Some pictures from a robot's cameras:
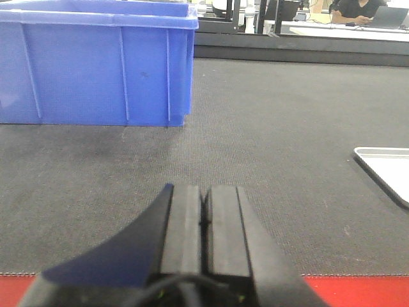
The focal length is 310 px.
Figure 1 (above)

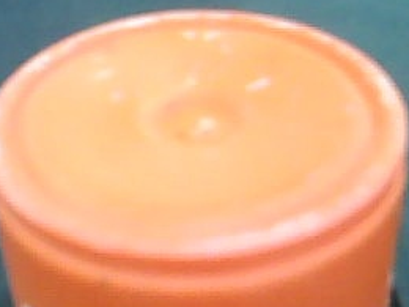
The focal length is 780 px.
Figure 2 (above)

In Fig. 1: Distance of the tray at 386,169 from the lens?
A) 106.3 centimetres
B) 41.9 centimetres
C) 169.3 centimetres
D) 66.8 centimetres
B

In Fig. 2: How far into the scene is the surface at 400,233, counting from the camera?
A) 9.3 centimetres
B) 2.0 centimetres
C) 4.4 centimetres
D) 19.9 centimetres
A

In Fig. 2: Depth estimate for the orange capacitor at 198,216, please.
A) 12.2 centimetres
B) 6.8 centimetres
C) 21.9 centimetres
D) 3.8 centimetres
B

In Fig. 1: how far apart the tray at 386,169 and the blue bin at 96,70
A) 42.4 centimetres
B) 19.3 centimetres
A

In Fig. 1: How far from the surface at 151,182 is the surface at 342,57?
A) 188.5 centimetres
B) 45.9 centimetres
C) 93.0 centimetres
C

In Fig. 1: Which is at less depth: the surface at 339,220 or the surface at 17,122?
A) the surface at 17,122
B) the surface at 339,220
B

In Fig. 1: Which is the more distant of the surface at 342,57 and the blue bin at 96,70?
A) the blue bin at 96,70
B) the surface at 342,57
B

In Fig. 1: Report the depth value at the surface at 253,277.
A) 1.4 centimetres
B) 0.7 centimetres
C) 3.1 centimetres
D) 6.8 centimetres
D

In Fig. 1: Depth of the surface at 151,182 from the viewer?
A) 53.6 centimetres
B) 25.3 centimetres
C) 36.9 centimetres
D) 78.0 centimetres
C

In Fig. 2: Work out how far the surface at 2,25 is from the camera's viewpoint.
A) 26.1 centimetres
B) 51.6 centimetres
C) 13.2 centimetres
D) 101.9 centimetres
B

